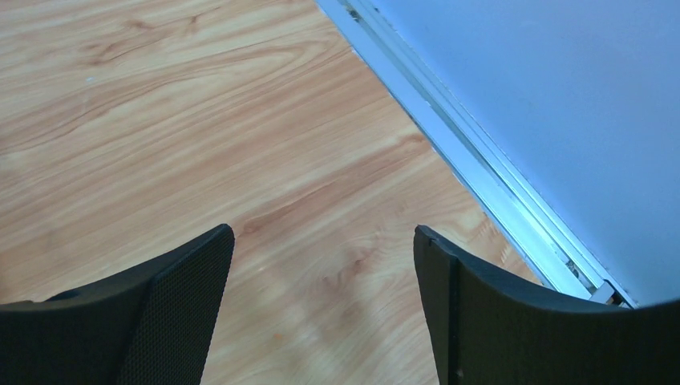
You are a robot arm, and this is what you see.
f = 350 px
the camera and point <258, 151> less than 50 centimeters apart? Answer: yes
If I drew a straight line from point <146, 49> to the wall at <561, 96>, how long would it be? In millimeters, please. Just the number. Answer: 315
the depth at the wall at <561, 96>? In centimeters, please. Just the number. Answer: 26.1
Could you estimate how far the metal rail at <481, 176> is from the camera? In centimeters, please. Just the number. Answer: 27.2
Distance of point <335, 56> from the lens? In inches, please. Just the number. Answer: 11.1
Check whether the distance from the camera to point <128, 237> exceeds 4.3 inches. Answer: yes
